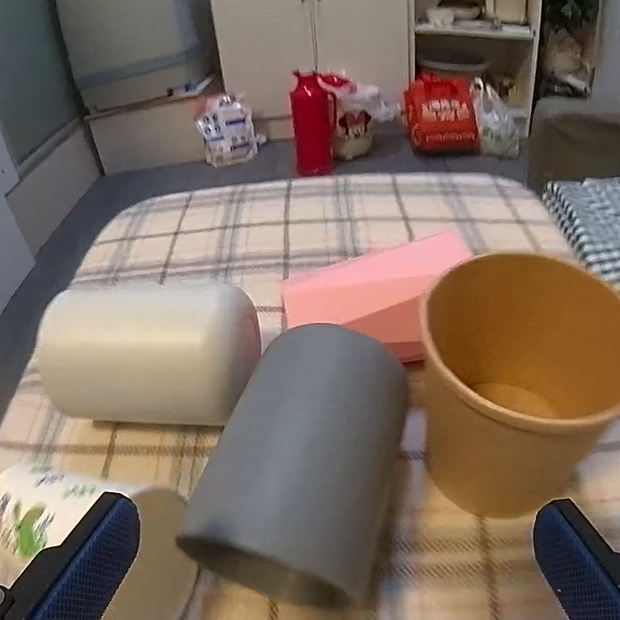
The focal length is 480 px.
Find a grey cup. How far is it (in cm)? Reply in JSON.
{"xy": [285, 513], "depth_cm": 14.1}
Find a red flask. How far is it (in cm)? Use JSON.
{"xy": [315, 106], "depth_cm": 132.3}
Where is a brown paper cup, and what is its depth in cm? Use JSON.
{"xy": [537, 353], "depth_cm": 21.0}
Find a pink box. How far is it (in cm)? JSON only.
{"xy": [370, 294], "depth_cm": 22.6}
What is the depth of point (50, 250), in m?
1.36
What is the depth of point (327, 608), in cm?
17.9
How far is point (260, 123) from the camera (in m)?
1.67
